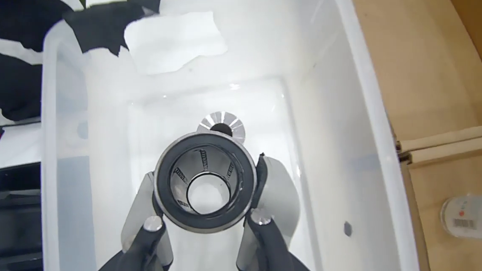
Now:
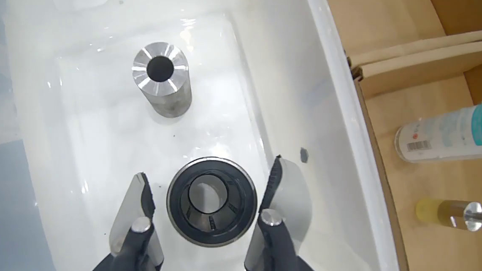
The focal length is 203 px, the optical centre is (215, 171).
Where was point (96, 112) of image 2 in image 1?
[157, 156]
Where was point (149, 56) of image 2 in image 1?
[212, 123]
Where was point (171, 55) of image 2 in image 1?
[231, 123]
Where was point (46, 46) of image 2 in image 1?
[123, 96]
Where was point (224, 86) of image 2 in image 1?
[272, 144]
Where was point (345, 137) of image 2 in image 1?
[390, 228]
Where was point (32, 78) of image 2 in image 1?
[108, 121]
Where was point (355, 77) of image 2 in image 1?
[403, 160]
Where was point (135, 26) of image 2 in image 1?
[199, 85]
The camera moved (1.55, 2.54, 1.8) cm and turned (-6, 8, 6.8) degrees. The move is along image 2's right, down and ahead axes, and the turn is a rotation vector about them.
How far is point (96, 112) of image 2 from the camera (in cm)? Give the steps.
Match in image 1: (157, 156)
Lens distortion: small
Without the rotation = (157, 156) rotated by (6, -8, -6.8) degrees = (121, 142)
Parallax in y = 142 - 112 = 30 px
Pixels from centre = 142 - 171 = -29 px
Depth = (focal length * move down - pixels from centre * move ahead) / parallax = (203 * 2.54 - (-29) * 1.8) / 30 = (515.62 - (-52.2)) / 30 = 567.82 / 30 = 18.9 cm
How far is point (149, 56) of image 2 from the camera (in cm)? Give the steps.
Match in image 1: (212, 123)
Lens distortion: small
Without the rotation = (212, 123) rotated by (6, -8, -6.8) degrees = (176, 102)
Parallax in y = 102 - 56 = 46 px
Pixels from centre = 102 - 171 = -69 px
Depth = (focal length * move down - pixels from centre * move ahead) / parallax = (203 * 2.54 - (-69) * 1.8) / 46 = (515.62 - (-124.2)) / 46 = 639.82 / 46 = 13.9 cm
